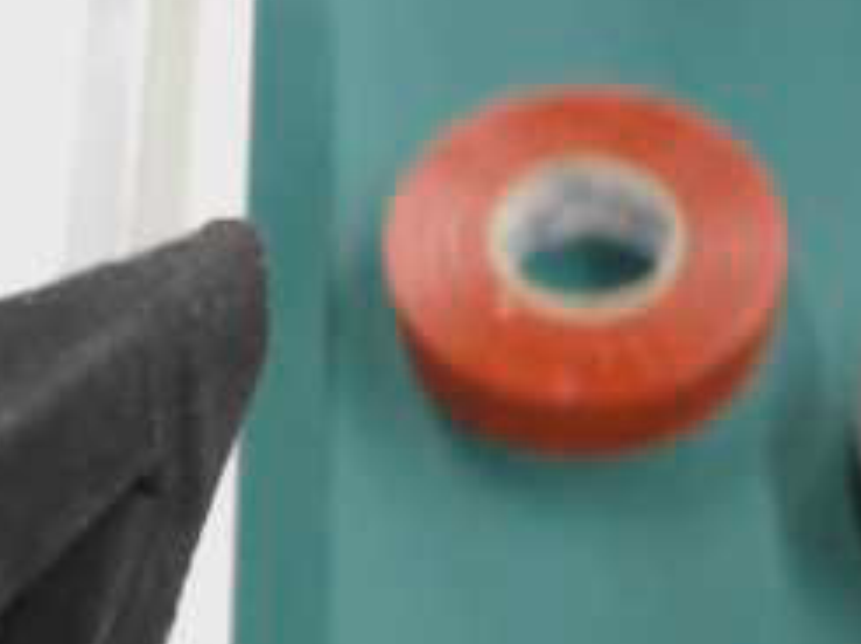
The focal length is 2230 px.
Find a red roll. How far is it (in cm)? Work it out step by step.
Location: (467, 302)
Opposite edges: (386, 271), (785, 271)
Span in the image = 785 - 386 = 399 px
Actual span ≈ 7.3 cm
Distance = focal length * actual span / span in the image = 2230 * 7.3 / 399 = 40.8 cm
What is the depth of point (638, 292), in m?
0.41
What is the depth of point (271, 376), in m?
0.41
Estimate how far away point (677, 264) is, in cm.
40.8
